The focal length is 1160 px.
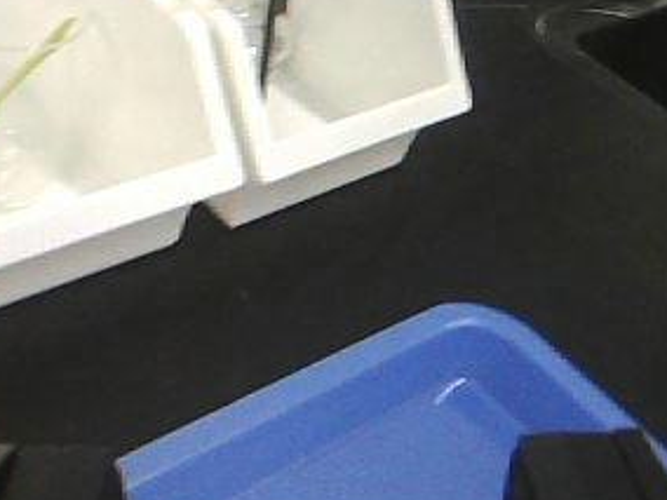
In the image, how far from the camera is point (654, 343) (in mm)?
611

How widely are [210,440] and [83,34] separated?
0.717ft

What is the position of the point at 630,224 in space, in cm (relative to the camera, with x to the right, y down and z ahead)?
(17.4, -1.5, 68.6)

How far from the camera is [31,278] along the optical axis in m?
0.51

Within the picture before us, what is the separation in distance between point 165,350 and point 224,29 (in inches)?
5.84

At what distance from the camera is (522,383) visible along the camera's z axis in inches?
21.13

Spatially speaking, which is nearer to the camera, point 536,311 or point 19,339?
point 19,339

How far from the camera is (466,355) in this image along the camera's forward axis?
1.785 ft

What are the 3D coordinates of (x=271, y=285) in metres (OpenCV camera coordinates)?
(-0.031, 0.018, 0.570)

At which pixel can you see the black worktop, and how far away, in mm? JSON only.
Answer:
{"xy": [581, 245], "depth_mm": 660}

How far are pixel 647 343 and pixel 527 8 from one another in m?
0.34

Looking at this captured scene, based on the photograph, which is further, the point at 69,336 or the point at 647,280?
the point at 647,280

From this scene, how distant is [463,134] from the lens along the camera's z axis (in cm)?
71.5

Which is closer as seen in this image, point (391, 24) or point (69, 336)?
point (69, 336)

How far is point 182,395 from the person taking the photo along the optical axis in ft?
1.66

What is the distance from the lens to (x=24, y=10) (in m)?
0.58

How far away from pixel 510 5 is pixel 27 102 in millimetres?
415

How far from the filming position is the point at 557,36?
843 mm
